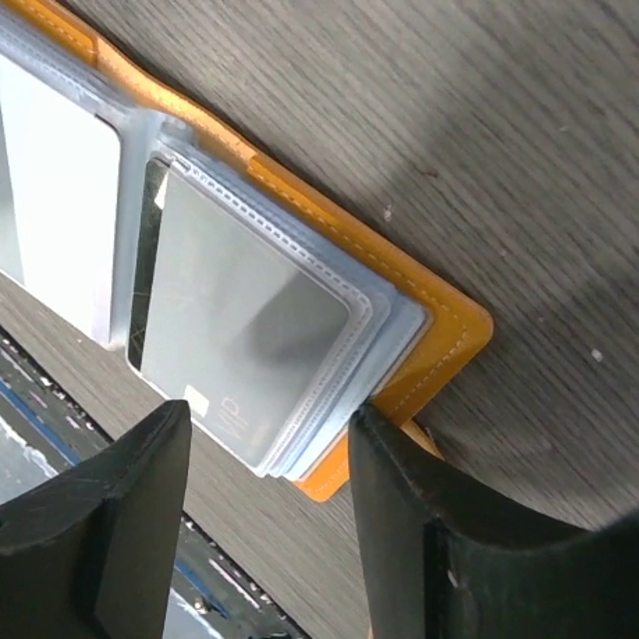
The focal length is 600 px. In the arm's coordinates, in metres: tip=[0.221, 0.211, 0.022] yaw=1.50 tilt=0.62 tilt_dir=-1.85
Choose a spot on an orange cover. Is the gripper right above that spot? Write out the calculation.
Orange cover: at (460, 330)
Going straight down, the gripper lands at: (278, 401)
Error right in the image ≈ 0.037 m
Error up in the image ≈ 0.039 m
Image right, in the arm's axes = (cos(yaw), sin(yaw)) = (cos(1.50), sin(1.50)) = (0.071, 0.997)
Image up, in the arm's axes = (-sin(yaw), cos(yaw)) = (-0.997, 0.071)
Move = error right × image right + error up × image up = 0.037 × (0.071, 0.997) + 0.039 × (-0.997, 0.071) = (-0.036, 0.040) m
Target = tip + move = (0.221, 0.211) + (-0.036, 0.040) = (0.185, 0.251) m
Length of the move = √((-0.036)² + 0.040²) = 0.054 m
Lined up (within 0.02 m)? 0.054 ≥ 0.02, so no
